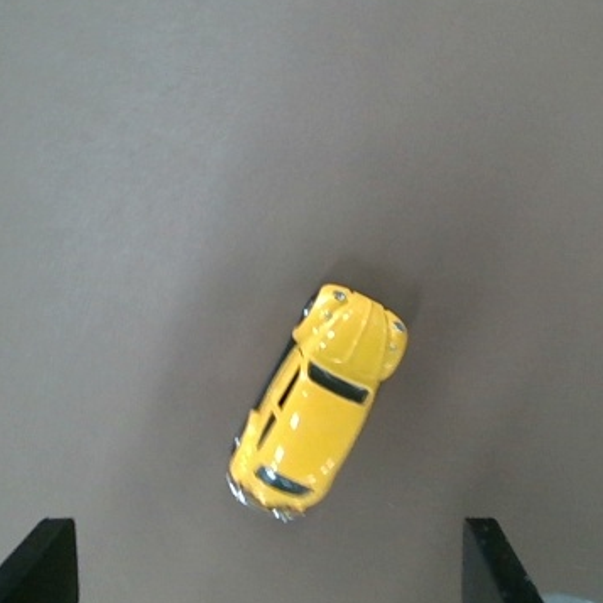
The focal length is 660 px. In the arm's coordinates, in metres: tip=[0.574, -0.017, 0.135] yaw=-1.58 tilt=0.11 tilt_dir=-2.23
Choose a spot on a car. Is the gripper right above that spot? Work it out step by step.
Car: at (318, 406)
Going straight down, the gripper lands at: (263, 370)
Gap right in the picture ≈ 0.022 m
Gap up in the picture ≈ -0.008 m
Picture right, in the arm's axes = (cos(yaw), sin(yaw)) = (cos(-1.58), sin(-1.58)) = (-0.009, -1.000)
Picture up, in the arm's axes = (-sin(yaw), cos(yaw)) = (1.000, -0.009)
Move = gap right * picture right + gap up * picture up = 0.022 * (-0.009, -1.000) + (-0.008) * (1.000, -0.009) = (-0.008, -0.022) m
New position = tip + move = (0.574, -0.017) + (-0.008, -0.022) = (0.566, -0.039) m
Distance to move = sqrt((-0.008)^2 + (-0.022)^2) = 0.023 m
Lined up (within 0.02 m)? 0.023 >= 0.02, so no
